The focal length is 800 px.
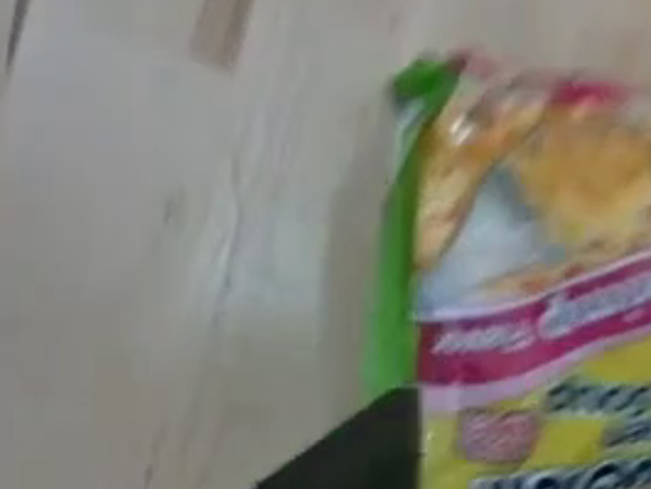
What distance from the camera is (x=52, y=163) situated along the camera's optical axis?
18.6cm

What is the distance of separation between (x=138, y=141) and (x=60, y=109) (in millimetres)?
17

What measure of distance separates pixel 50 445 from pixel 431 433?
0.266 feet

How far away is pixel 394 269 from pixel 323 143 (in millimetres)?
40

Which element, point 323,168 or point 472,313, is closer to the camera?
point 472,313

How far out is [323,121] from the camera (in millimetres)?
199

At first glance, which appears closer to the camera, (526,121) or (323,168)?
(526,121)

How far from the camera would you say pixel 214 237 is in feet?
0.632

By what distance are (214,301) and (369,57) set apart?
0.231 feet

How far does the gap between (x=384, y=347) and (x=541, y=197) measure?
0.048 metres

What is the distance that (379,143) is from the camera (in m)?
0.202

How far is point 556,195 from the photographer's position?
16.9 cm

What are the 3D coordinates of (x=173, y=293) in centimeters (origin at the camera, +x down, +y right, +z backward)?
(1.1, -3.3, -19.0)

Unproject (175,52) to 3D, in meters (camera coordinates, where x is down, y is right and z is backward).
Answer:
(-0.043, -0.032, -0.192)

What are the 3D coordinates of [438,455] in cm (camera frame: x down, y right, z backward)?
(4.6, 2.4, -17.0)

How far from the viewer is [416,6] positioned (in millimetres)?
206

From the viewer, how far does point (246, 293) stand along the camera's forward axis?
19.4cm

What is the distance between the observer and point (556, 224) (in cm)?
16.8

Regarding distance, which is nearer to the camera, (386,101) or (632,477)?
(632,477)

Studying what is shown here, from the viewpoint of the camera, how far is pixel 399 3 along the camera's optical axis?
205mm

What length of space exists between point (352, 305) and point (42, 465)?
7.5cm
